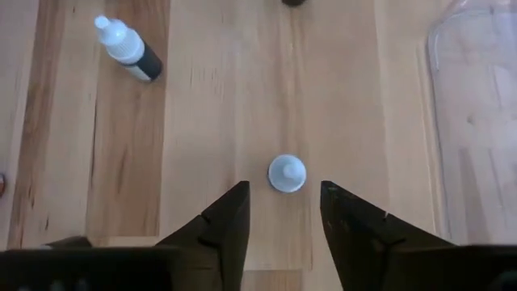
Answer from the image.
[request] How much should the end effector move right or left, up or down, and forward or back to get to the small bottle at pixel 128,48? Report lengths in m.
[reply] 0.078 to the left, 0.056 up, 0.044 forward
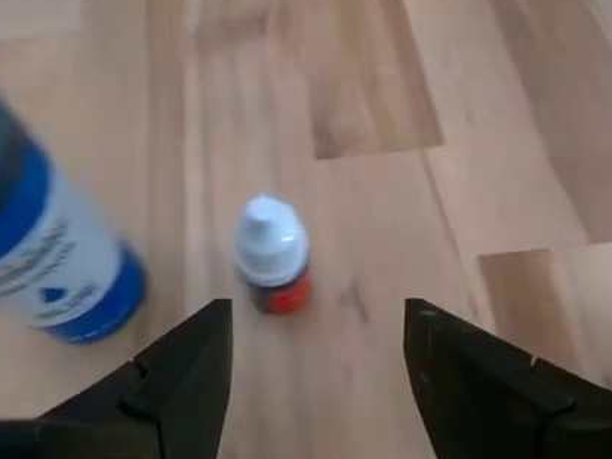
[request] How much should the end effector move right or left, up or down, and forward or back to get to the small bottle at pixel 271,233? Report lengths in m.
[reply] 0.012 to the left, 0.019 up, 0.004 forward
